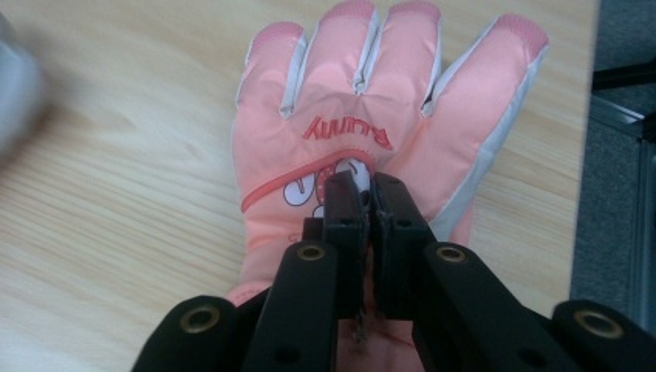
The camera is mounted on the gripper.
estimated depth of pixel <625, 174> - 926 millimetres
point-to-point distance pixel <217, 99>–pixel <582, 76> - 224 millimetres
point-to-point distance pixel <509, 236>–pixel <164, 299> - 161 millimetres
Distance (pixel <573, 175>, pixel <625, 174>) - 1018 millimetres
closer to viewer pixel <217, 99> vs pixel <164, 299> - pixel <164, 299>
